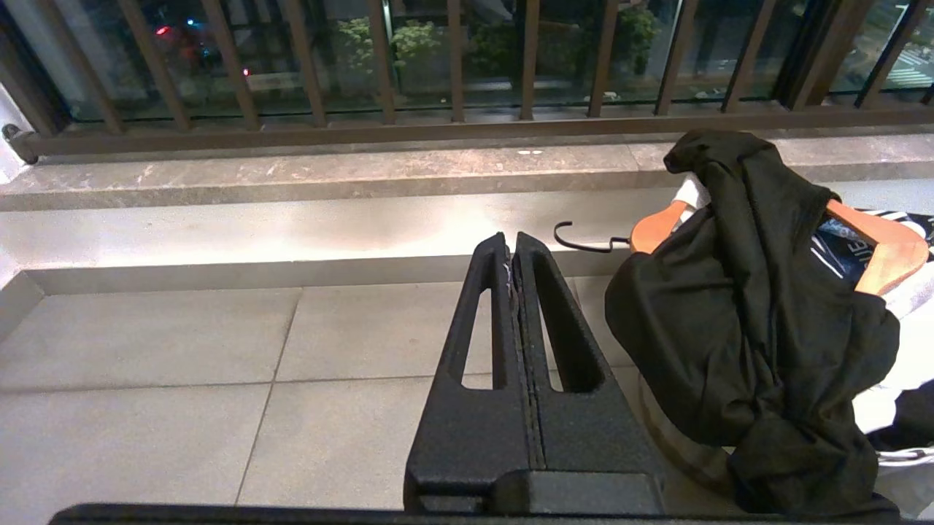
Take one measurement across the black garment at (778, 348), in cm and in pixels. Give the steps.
Actual size ≈ 32.5 cm
Edge pixels: (692, 215), (872, 491)
Apparent size = √((872 - 692)² + (491 - 215)²) = 330 px
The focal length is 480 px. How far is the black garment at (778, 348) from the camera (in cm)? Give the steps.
Distance from the camera = focal length × actual size / apparent size = 480 × 32.5 / 330 = 47.3 cm
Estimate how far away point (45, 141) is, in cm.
86.5
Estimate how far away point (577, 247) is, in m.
0.96
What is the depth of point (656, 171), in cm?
85.4
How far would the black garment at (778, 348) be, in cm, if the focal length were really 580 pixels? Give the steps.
Distance from the camera = focal length × actual size / apparent size = 580 × 32.5 / 330 = 57.1 cm
